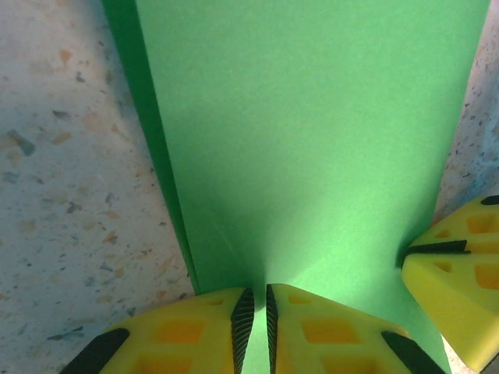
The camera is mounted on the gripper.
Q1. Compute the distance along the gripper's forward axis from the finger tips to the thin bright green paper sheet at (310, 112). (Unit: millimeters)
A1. It's 11 mm.

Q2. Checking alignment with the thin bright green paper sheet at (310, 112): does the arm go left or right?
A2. Easy: right.

